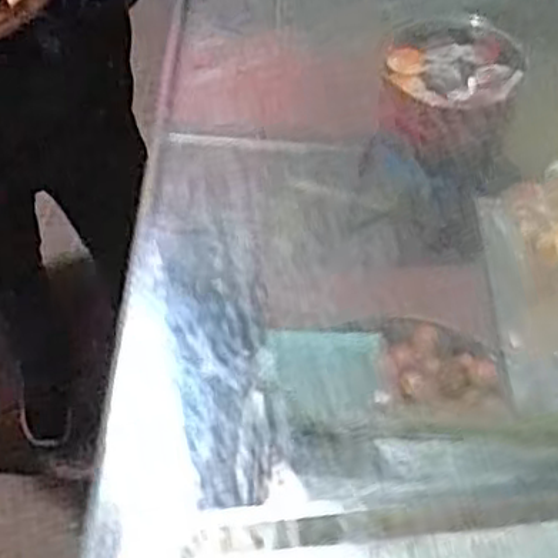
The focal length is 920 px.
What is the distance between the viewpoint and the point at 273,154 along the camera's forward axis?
2.170 m

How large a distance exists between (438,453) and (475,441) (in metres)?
0.033

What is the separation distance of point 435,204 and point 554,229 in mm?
975

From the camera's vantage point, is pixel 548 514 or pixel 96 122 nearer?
pixel 548 514

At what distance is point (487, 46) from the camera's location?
2.121m

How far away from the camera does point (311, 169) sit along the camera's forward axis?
7.261 ft

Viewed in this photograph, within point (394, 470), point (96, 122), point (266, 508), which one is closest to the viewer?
point (266, 508)

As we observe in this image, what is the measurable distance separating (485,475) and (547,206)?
698 mm

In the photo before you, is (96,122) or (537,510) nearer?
(537,510)

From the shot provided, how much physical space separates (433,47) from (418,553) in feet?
5.594

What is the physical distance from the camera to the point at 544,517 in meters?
0.651

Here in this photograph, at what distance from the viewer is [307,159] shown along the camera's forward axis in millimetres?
2197

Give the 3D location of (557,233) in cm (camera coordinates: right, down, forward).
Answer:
(38.5, -6.3, 126.8)

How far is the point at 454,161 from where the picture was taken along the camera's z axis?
7.080 feet

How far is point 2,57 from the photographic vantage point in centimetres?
121.4

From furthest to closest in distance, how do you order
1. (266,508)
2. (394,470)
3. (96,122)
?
(96,122) > (394,470) > (266,508)

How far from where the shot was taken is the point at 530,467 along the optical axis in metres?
0.678

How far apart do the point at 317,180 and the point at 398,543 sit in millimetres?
1654

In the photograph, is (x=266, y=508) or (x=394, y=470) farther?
(x=394, y=470)

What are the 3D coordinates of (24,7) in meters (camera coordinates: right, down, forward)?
(-0.290, -0.310, 1.047)

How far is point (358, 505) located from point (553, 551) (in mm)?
137

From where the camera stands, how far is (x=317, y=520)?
24.27 inches

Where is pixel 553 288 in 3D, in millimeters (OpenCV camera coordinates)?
(346, 12, 1160)
